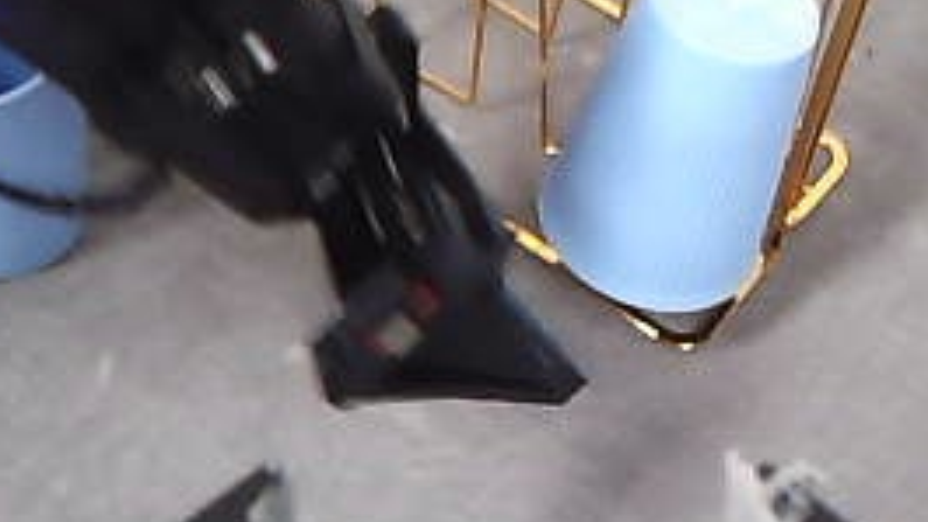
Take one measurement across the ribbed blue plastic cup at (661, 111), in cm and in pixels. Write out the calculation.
True span ≈ 6.6 cm
Opposite edges: (596, 79), (778, 170)
Span in pixels = √((778 − 596)² + (170 − 79)²) = 203 px
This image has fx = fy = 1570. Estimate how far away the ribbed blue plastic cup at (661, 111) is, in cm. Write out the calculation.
Distance from the camera = focal length × true span ÷ span in pixels = 1570 × 6.6 ÷ 203 = 51.0 cm
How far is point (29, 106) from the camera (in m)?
0.494
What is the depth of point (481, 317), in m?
0.395
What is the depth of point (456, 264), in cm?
37.9
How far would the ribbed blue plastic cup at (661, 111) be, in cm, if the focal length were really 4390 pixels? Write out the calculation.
Distance from the camera = focal length × true span ÷ span in pixels = 4390 × 6.6 ÷ 203 = 142.7 cm
